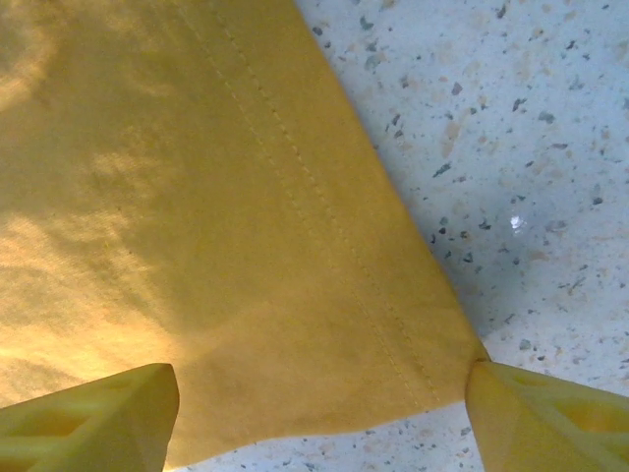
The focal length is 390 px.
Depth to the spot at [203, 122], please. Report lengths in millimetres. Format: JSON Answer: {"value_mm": 91}
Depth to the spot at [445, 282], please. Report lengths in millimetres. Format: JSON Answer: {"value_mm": 99}
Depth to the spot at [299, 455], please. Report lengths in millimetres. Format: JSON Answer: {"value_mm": 129}
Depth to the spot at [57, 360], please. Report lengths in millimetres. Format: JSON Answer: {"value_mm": 124}
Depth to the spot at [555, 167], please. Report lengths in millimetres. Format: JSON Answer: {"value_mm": 88}
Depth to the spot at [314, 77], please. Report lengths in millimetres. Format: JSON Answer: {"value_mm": 86}
